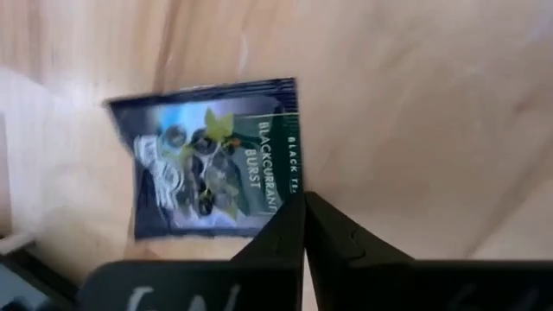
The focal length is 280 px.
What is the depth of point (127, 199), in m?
0.14
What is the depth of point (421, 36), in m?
0.08
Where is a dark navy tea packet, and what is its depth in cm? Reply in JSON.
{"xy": [210, 136], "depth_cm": 11.3}
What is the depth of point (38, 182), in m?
0.17
